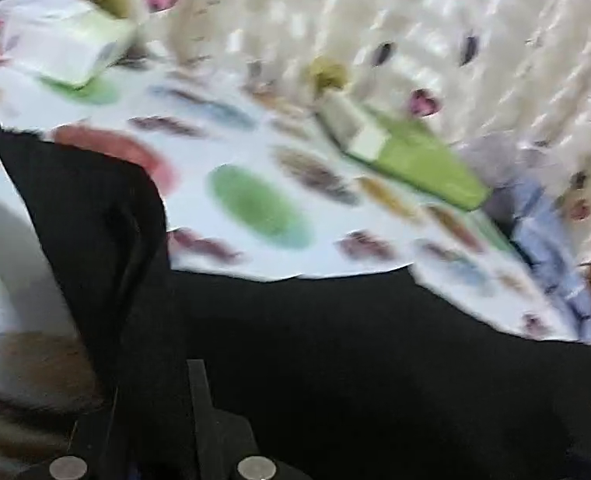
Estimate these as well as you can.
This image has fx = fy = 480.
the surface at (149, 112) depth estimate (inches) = 16.4
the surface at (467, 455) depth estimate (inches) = 9.9
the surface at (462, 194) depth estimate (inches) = 25.7
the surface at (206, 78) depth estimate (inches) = 23.2
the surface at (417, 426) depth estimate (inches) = 9.8
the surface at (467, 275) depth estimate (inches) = 19.0
